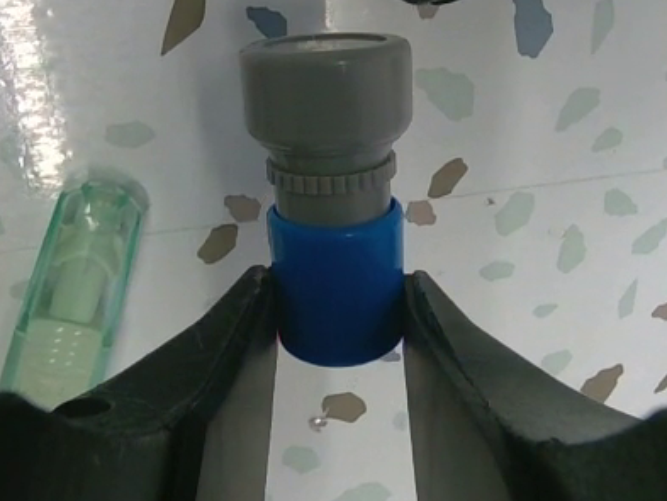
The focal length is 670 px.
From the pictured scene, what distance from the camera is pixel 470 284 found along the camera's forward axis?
0.21 m

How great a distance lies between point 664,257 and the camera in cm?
22.4

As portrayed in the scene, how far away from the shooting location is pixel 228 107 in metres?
0.17

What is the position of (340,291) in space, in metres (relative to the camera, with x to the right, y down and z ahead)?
(0.001, 0.008, 0.130)

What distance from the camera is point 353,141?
116 millimetres

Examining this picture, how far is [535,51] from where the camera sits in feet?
0.58

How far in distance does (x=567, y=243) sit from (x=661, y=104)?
0.05 metres

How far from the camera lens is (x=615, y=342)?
23.8 cm

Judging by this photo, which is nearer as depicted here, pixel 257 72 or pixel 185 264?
pixel 257 72

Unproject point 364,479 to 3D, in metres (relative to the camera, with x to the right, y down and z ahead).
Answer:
(0.011, 0.081, 0.244)

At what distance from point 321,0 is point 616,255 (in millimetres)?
130

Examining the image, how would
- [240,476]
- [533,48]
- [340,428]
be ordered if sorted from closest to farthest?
[240,476], [533,48], [340,428]

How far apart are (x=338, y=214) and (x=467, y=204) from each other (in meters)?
0.08

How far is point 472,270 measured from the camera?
0.21m

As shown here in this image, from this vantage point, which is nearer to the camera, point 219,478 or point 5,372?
point 219,478

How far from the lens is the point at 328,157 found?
120mm

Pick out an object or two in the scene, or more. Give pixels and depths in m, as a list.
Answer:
- mint green marker (70, 299): 0.171 m
